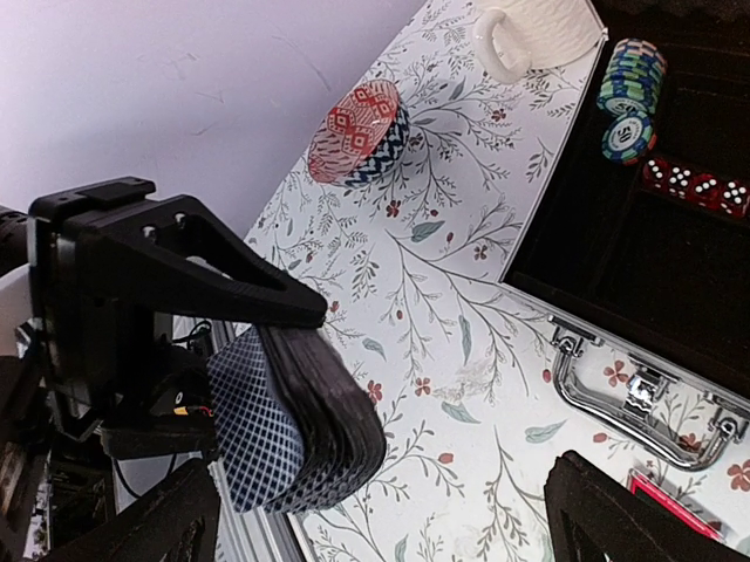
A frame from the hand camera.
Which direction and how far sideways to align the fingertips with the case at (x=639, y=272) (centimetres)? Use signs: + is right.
14.5
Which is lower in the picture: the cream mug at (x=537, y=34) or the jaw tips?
the jaw tips
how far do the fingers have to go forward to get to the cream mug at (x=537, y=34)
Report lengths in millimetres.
246
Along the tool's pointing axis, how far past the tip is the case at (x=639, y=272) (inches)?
4.4
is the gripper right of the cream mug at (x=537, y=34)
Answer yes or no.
no
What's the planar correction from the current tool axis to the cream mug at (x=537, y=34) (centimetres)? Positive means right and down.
12.4, -15.0
